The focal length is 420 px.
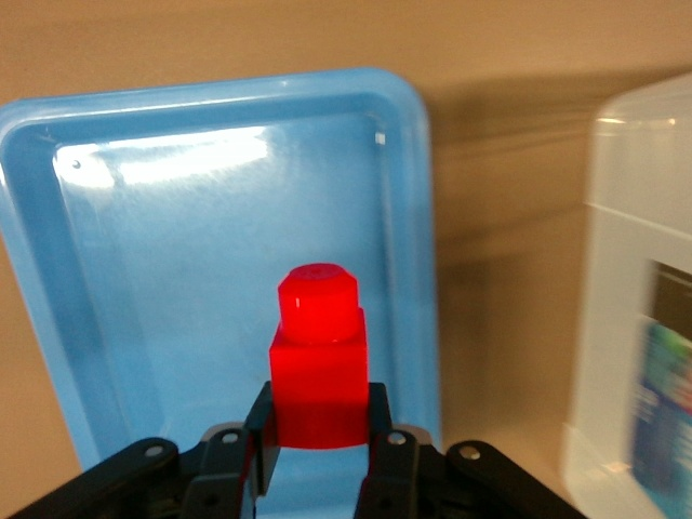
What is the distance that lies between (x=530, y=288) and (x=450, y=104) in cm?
14.9

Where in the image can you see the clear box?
(639, 270)

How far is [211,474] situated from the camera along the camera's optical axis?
97mm

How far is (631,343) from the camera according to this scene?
0.904 ft

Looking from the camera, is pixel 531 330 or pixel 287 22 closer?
pixel 287 22

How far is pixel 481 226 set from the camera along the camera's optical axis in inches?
11.86

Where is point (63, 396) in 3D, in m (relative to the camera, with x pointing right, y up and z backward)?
(-0.197, -0.091, -0.286)

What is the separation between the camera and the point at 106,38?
25.2 cm

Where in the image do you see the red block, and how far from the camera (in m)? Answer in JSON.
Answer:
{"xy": [318, 367], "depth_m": 0.132}

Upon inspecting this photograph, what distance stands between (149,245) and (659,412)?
1.114 feet

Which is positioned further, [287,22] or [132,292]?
[132,292]

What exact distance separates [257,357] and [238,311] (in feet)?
0.13

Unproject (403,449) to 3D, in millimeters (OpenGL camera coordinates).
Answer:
(15, -50, -113)

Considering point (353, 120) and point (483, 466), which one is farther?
point (353, 120)

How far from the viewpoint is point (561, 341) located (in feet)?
1.09

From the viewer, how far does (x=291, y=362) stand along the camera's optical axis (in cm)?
13.3

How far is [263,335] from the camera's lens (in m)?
0.31

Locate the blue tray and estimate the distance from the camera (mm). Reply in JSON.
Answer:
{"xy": [163, 216], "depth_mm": 281}

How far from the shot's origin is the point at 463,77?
273 millimetres

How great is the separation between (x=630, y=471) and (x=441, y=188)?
0.23 m
